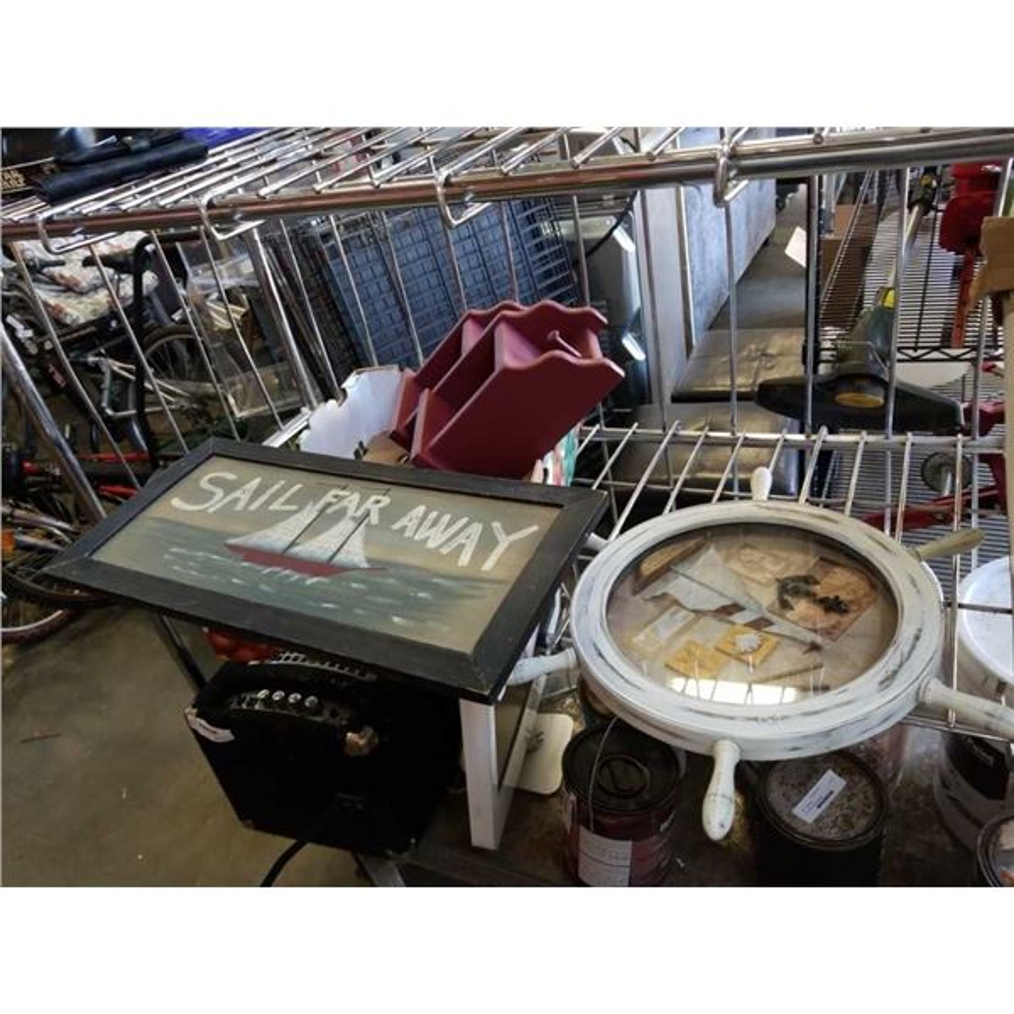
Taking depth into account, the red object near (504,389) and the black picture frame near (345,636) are 0.41 meters apart.
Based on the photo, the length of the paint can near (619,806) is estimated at 0.20 meters.
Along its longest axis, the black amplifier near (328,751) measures 0.37 meters.
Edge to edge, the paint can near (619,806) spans 0.13 meters.
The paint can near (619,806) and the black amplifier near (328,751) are 0.40 meters apart.
